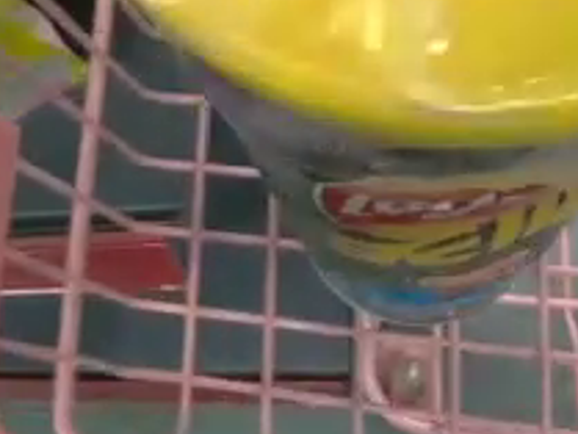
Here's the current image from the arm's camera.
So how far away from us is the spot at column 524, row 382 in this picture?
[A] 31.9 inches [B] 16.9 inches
[A] 31.9 inches
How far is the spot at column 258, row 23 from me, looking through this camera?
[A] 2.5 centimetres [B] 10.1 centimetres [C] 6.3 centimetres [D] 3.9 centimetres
[C] 6.3 centimetres
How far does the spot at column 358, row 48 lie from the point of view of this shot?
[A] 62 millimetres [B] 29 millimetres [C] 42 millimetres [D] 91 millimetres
[A] 62 millimetres
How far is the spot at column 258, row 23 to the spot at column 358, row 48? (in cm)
0.7 centimetres.
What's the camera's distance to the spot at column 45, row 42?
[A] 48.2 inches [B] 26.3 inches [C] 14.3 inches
[C] 14.3 inches
